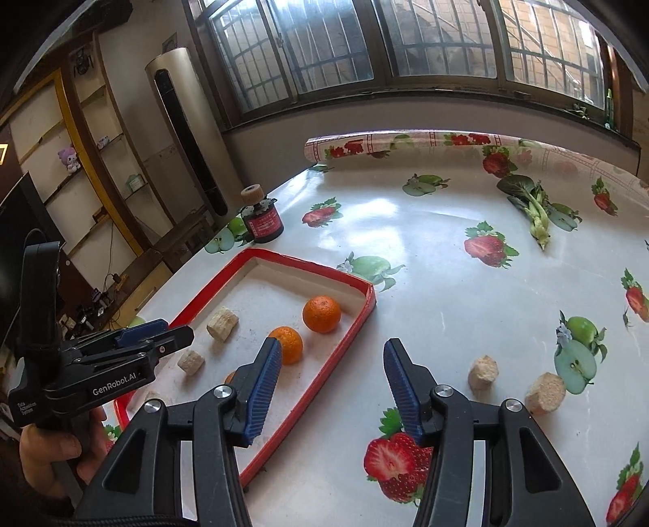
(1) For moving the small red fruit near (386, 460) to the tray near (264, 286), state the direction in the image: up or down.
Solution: Up
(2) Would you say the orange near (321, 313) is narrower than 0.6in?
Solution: No
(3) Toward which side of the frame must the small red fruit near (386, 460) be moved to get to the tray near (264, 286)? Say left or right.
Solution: Left
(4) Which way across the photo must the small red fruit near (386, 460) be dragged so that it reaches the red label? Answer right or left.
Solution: Left
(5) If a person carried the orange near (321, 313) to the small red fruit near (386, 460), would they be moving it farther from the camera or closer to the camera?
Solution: Closer
